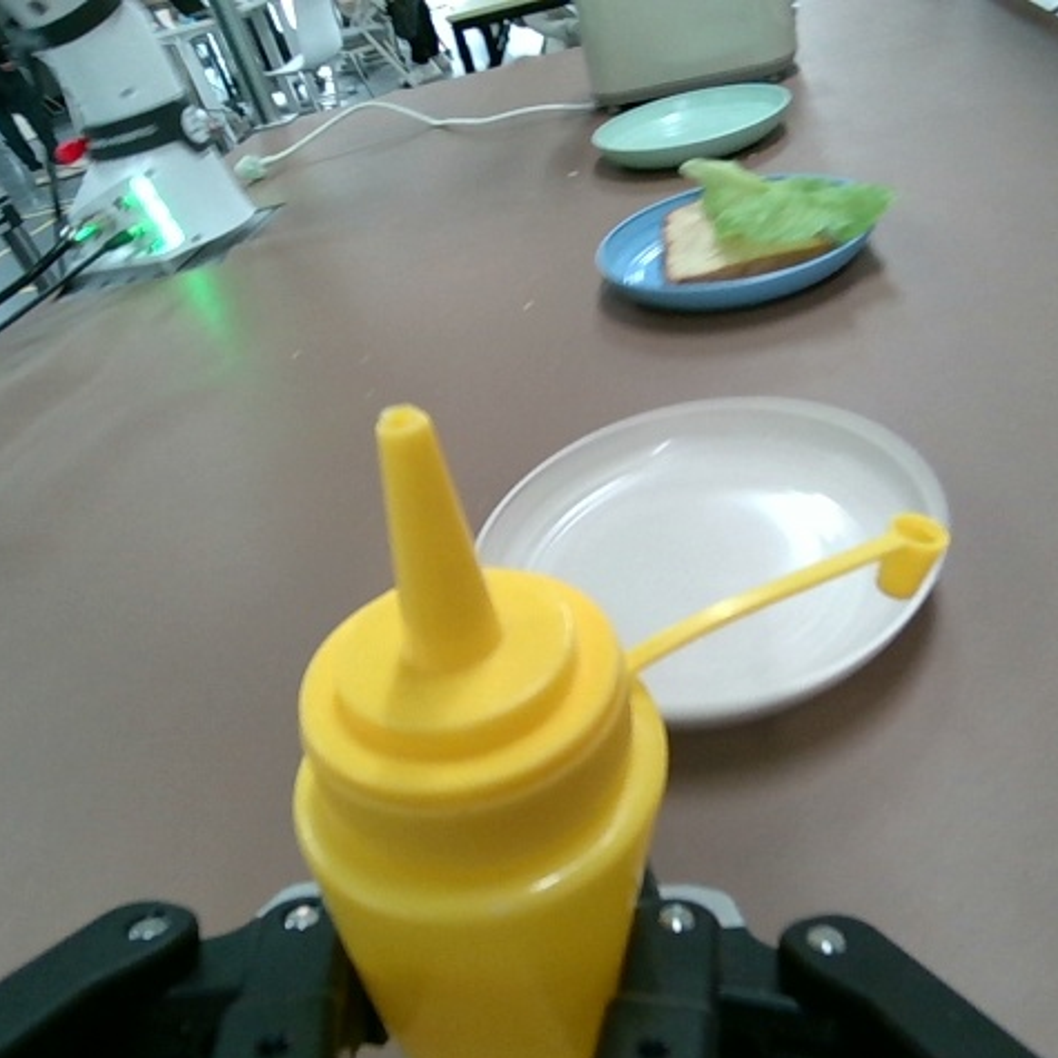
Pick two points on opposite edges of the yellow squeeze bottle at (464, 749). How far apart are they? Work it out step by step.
Actual size: about 4.4 cm
Endpoints: (300, 710), (660, 796)
Apparent size = sqrt((660 - 300)^2 + (796 - 710)^2) = 370 px
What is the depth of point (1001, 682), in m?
0.30
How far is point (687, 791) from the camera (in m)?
0.29
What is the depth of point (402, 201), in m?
0.95
